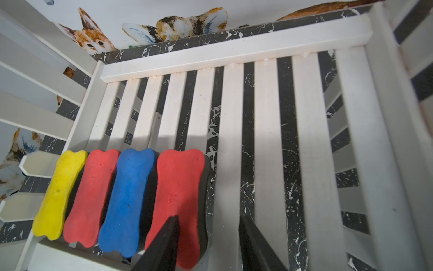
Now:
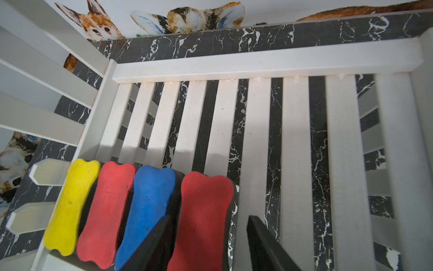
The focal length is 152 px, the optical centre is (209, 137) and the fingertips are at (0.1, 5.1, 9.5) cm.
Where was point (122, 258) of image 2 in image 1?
[105, 234]
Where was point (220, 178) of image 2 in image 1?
[193, 151]
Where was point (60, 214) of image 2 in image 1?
[49, 202]
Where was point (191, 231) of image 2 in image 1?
[168, 201]
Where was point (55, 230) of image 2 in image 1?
[44, 217]
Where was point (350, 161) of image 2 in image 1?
[315, 128]
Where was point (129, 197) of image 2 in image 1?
[112, 178]
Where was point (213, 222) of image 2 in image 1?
[188, 190]
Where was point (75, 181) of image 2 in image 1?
[63, 170]
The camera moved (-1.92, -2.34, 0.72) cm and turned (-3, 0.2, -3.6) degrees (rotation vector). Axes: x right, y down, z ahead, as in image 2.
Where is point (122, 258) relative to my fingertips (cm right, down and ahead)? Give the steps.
In image 1: (105, 234)
Lens distortion: small
With the camera's turn undone = (105, 234) rotated by (3, -0.2, 3.6) degrees = (102, 217)
Disparity in y = 217 - 258 = -41 px
Pixels from centre = 217 - 137 = 80 px
Depth = (focal length * move down - pixels from centre * move ahead) / disparity = (152 * (-2.34) - 80 * 0.72) / (-41) = (-355.68 - 57.6) / (-41) = -413.28 / (-41) = 10.1 cm
Right of the camera: about -5.8 cm
Down from the camera: about 7.5 cm
From the fingertips = (right, down, depth) - fingertips = (-5.8, 7.5, 10.1) - (0.1, 5.1, 9.5) = (-5.9, 2.4, 0.6) cm
Is that point where the fingertips would close? no
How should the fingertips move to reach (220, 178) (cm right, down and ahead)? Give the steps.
In image 1: (193, 151)
Lens distortion: small
With the camera's turn undone = (193, 151) rotated by (3, -0.2, 3.6) degrees = (192, 142)
Disparity in y = 142 - 178 = -36 px
Pixels from centre = 142 - 137 = 5 px
Depth = (focal length * move down - pixels from centre * move ahead) / disparity = (152 * (-2.34) - 5 * 0.72) / (-36) = (-355.68 - 3.6) / (-36) = -359.28 / (-36) = 10.0 cm
Right of the camera: about 0.7 cm
Down from the camera: about 2.5 cm
From the fingertips = (right, down, depth) - fingertips = (0.7, 2.5, 10.0) - (0.1, 5.1, 9.5) = (0.6, -2.6, 0.5) cm
Is that point where the fingertips would close? no
